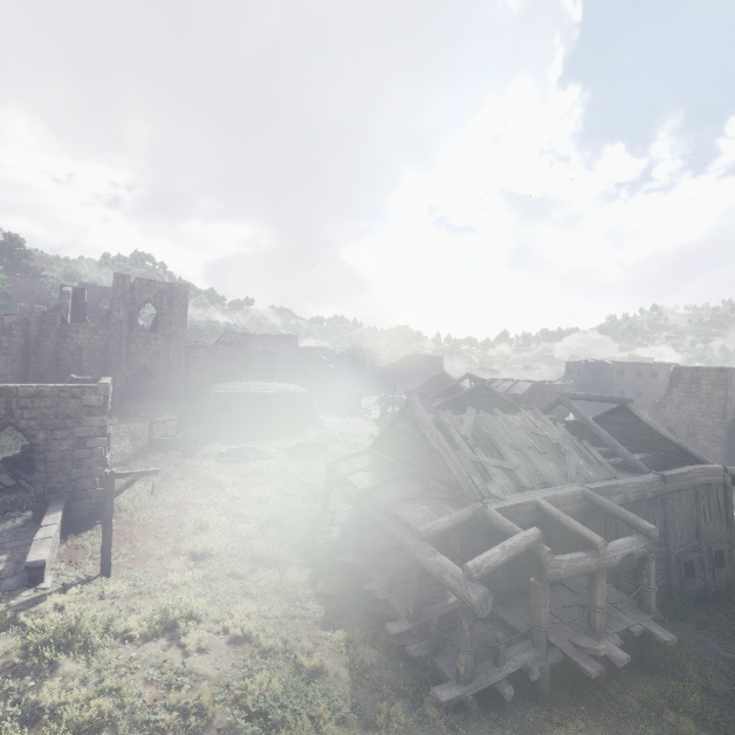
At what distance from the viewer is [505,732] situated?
8.36 m

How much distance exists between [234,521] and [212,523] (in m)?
1.01

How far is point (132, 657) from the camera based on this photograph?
8.53 m

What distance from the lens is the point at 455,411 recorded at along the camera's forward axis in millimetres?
30589

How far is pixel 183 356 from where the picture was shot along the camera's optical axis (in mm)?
35399

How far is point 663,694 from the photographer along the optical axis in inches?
418

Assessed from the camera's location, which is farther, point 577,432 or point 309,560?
point 577,432

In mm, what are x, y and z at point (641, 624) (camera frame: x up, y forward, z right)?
(-7728, 11213, 8221)

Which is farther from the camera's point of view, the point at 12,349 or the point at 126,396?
the point at 126,396

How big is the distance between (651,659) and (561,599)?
2.92 metres

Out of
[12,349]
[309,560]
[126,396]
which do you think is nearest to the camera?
[309,560]

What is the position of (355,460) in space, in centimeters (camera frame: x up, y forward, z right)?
(-482, 1919, -64)

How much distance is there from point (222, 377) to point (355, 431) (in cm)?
1478

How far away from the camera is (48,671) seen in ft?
25.7

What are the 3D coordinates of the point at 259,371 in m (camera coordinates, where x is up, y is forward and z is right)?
(-0.53, 39.65, -11.49)

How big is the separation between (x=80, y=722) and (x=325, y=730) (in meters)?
4.65

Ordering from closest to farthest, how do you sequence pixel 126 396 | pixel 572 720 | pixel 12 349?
pixel 572 720, pixel 12 349, pixel 126 396

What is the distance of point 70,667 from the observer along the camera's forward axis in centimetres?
801

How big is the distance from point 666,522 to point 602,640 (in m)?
7.85

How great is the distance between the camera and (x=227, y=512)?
60.0ft

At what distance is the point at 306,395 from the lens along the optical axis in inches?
1319

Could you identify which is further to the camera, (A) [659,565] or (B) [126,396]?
(B) [126,396]

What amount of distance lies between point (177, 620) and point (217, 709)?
2.85m
